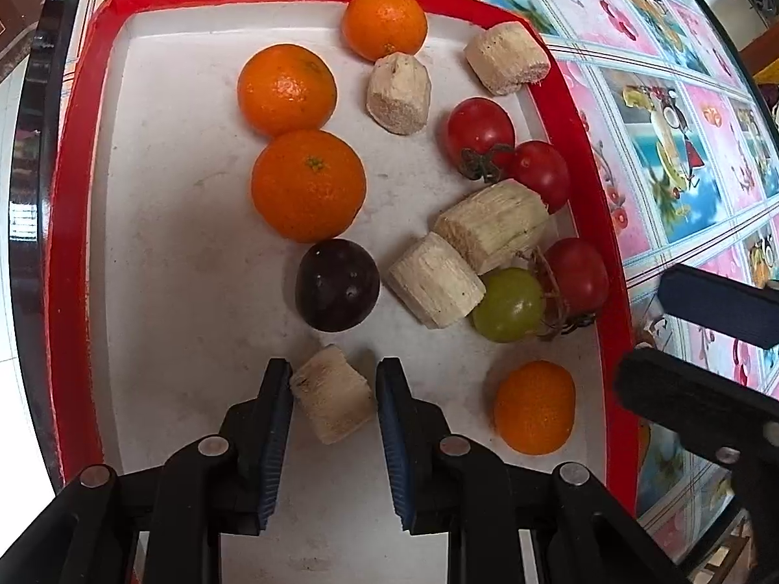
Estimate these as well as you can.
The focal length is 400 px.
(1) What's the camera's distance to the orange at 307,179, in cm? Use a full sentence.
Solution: The estimated depth of the orange at 307,179 from the camera is 11.3 cm.
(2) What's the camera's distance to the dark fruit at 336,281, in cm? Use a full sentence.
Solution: The estimated depth of the dark fruit at 336,281 from the camera is 11.5 cm.
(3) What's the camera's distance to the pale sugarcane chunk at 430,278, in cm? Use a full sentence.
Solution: The estimated depth of the pale sugarcane chunk at 430,278 from the camera is 12.1 cm.
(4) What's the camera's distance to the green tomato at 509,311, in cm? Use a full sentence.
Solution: The estimated depth of the green tomato at 509,311 from the camera is 13.2 cm.
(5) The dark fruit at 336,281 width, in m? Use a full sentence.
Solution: The estimated width of the dark fruit at 336,281 is 0.025 m.
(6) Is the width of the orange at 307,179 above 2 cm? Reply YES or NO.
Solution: YES
